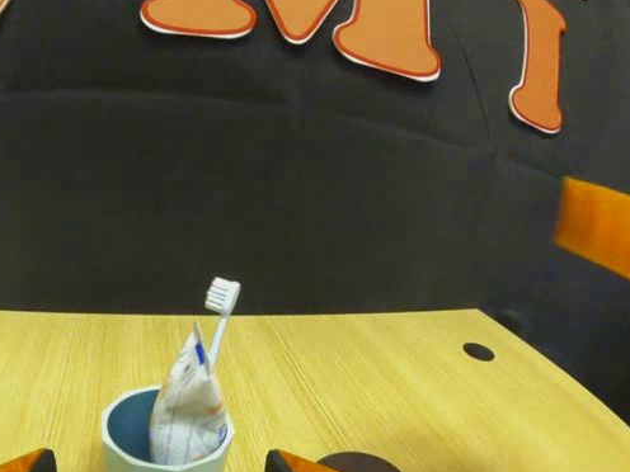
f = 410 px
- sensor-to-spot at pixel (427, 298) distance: 71.9cm
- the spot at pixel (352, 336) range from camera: 56.7cm
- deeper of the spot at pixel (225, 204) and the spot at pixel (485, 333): the spot at pixel (485, 333)
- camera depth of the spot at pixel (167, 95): 41.6cm
